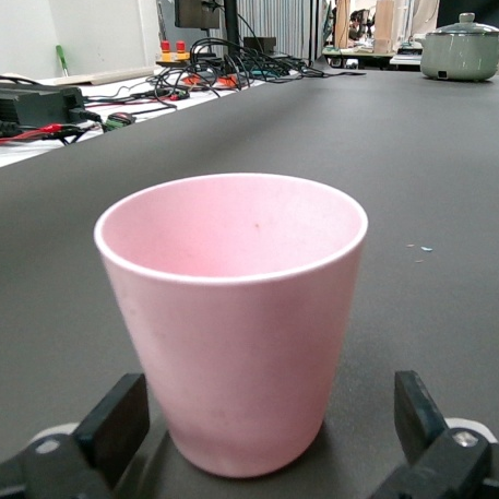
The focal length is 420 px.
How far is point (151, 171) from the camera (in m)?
0.43
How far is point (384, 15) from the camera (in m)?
2.88
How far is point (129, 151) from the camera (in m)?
0.50
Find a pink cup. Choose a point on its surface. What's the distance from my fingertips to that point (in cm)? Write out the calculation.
Where the fingertips would meet: at (273, 401), depth ≈ 16.4 cm
Pink cup: at (233, 269), depth ≈ 16.3 cm
Ahead = object depth − fingertip depth = 16.3 − 16.4 = -0.1 cm
Right of the fingertips ≈ -1.6 cm
Down from the fingertips ≈ -5.2 cm
Distance = √(ahead² + right² + down²) = √((-0.1)² + (-1.6)² + (-5.2)²) = 5.4 cm
